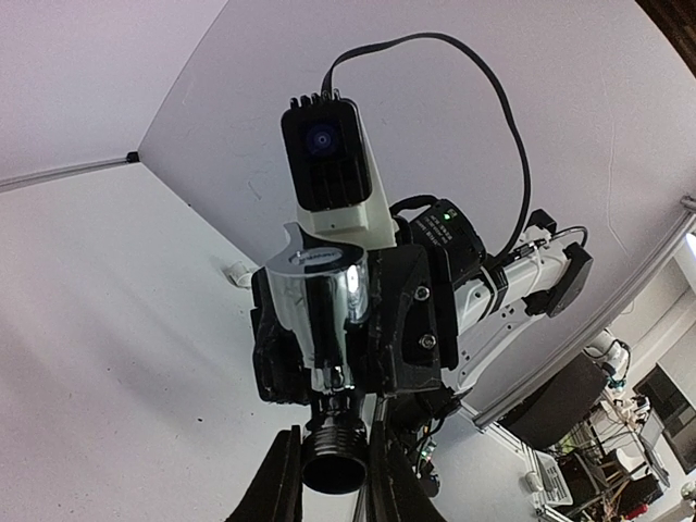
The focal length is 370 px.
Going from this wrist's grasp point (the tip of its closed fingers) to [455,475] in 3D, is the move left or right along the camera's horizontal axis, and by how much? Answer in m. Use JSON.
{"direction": "right", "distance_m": 0.224}

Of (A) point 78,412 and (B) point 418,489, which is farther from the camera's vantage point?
(A) point 78,412

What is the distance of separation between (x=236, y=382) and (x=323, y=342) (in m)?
0.445

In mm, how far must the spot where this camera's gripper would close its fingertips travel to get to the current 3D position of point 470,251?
188

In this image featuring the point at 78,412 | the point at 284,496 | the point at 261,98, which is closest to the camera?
the point at 284,496

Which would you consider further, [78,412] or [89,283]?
[89,283]

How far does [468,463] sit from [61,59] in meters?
1.042

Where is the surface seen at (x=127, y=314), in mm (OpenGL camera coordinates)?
(-286, -82, -443)

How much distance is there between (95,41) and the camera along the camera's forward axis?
432 millimetres

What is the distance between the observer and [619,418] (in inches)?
75.10

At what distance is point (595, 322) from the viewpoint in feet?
2.202

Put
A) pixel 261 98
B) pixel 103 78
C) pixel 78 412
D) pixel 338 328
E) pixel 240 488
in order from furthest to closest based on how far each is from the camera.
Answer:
1. pixel 261 98
2. pixel 103 78
3. pixel 240 488
4. pixel 78 412
5. pixel 338 328

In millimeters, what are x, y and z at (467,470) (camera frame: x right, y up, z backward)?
(261, -439, -637)

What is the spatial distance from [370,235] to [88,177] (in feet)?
2.096

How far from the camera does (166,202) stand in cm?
70.1

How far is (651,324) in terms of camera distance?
422.3 cm

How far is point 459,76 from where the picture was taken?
60.1cm

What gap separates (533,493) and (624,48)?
1.028 m

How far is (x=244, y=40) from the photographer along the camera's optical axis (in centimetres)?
65.6

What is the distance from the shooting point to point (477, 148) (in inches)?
25.07

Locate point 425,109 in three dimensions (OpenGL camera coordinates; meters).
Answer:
(0.160, 0.267, -0.634)

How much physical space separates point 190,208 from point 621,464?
4734 mm

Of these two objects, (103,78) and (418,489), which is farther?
(103,78)

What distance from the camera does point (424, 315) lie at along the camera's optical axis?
0.156 meters

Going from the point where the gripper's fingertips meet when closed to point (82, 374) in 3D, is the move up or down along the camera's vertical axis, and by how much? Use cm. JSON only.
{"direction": "down", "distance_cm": 8.3}

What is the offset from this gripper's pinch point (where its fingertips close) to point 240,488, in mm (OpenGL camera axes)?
(-114, -219, -266)

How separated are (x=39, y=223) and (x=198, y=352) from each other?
12.40 inches
